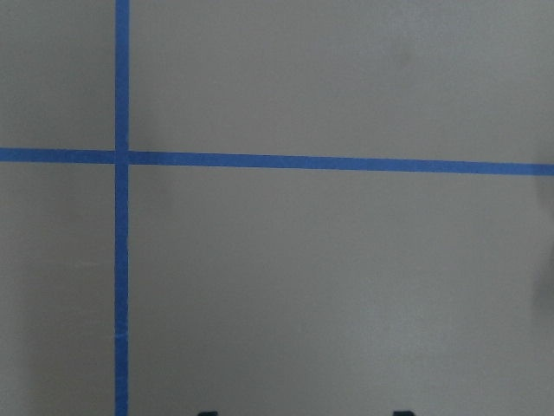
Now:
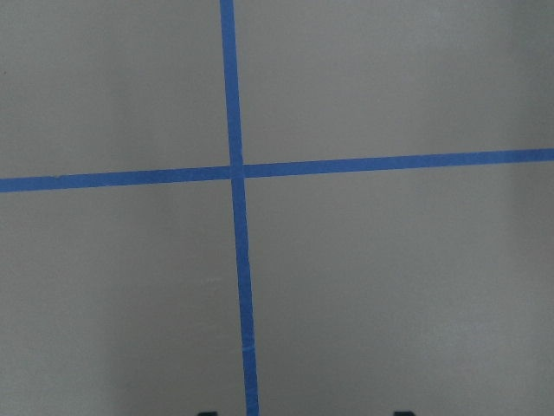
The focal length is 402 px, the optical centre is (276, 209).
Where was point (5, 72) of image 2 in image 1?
out of view
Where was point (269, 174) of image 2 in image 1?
[155, 163]
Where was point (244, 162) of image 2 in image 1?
[129, 148]
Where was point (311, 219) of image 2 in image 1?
[194, 211]
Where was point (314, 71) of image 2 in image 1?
[208, 64]
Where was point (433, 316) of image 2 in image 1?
[310, 316]
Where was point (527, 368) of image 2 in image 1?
[399, 372]
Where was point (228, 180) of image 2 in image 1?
[112, 165]
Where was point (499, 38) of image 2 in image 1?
[394, 51]
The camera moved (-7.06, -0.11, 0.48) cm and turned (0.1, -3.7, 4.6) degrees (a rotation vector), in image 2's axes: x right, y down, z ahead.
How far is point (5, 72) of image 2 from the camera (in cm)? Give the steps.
Same point in image 1: out of view, so can't triangulate
Depth ~ 29.3 cm
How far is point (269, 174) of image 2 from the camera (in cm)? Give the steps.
Same point in image 1: (155, 163)
Lens distortion: small
With the camera's turn undone = (155, 163) rotated by (-0.1, 3.7, -4.6) degrees = (180, 173)
Disparity in x = 180 - 269 = -89 px
Pixels from centre = 180 - 276 = -96 px
Depth = (focal length * move right - pixels from centre * move ahead) / disparity = (402 * (-7.06) - (-96) * 0.48) / (-89) = (-2838.12 - (-46.08)) / (-89) = -2792.04 / (-89) = 31.4 cm
